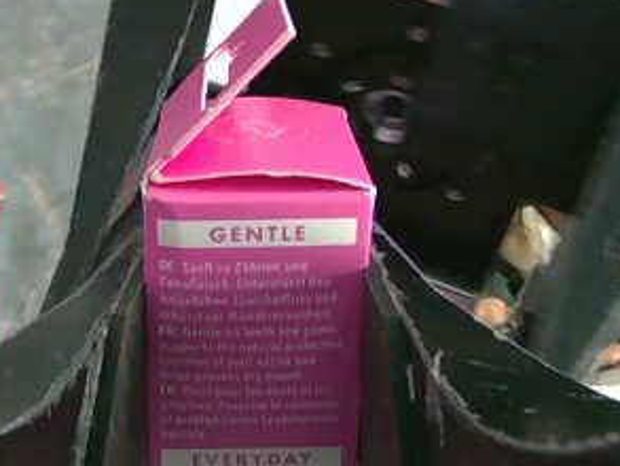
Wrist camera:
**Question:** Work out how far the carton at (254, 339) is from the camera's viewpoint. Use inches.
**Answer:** 4.6 inches.

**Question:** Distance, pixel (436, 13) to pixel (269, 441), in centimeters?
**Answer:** 10.1 centimeters.

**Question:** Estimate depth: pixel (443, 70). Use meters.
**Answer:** 0.176 meters.

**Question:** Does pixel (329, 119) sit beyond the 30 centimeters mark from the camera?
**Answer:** No.

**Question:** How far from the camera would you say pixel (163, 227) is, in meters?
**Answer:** 0.111 meters.

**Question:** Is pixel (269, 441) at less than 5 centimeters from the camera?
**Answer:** No.

